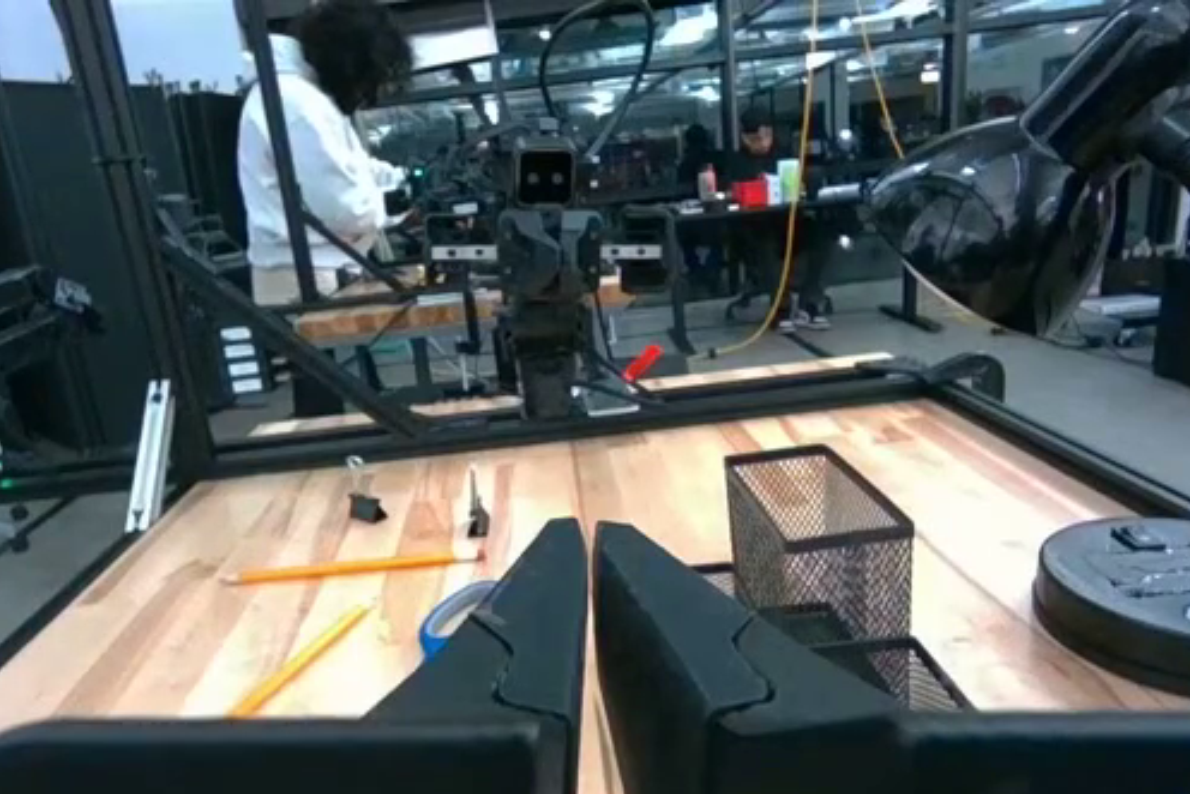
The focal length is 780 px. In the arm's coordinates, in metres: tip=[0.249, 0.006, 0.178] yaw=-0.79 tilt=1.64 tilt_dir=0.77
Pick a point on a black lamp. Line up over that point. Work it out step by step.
Black lamp: at (992, 207)
Where the gripper would land: below the picture
Gap right in the picture ≈ 0.233 m
Gap up in the picture ≈ 0.318 m
Picture right, in the arm's axes = (cos(yaw), sin(yaw)) = (cos(-0.79), sin(-0.79)) = (0.704, -0.710)
Picture up, in the arm's axes = (-sin(yaw), cos(yaw)) = (0.710, 0.704)
Move = gap right × picture right + gap up × picture up = 0.233 × (0.704, -0.710) + 0.318 × (0.710, 0.704) = (0.390, 0.058) m
Goal = tip + move = (0.249, 0.006) + (0.390, 0.058) = (0.639, 0.064) m
Length of the move = √(0.390² + 0.058²) = 0.394 m
Lined up before moving (within 0.02 m)? 0.394 ≥ 0.02, so no
